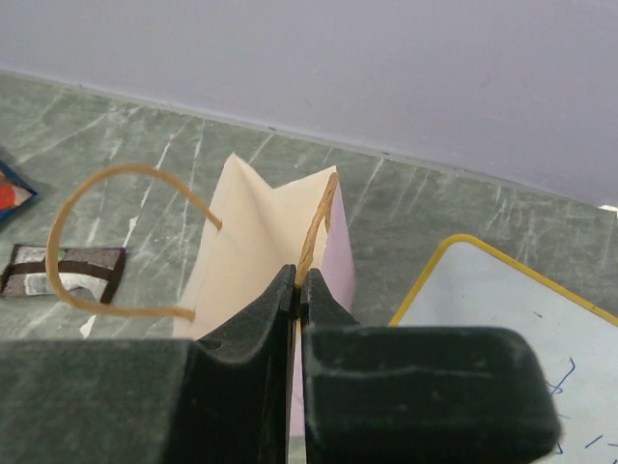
### Please compute the straight-line distance between the point at 417,145 and the point at 379,236. Answer in mm. A rough figure will do. Reply in plain English.
Straight-line distance, the point at 417,145 to the point at 379,236: 135 mm.

### I need to know: is the point at 40,122 over 900 mm from the camera? Write 1 for yes and 0 for no.
0

### Compute the depth difference, the point at 417,145 minus the point at 313,391. Answer in mm. A rough figure will do. Reply in plain English.
Compared with the point at 313,391, the point at 417,145 is farther from the lens by 458 mm.

### The point at 474,299 or the point at 196,122: which one is nearer the camera? Reply in plain English.
Between the point at 474,299 and the point at 196,122, the lens is nearest to the point at 474,299.

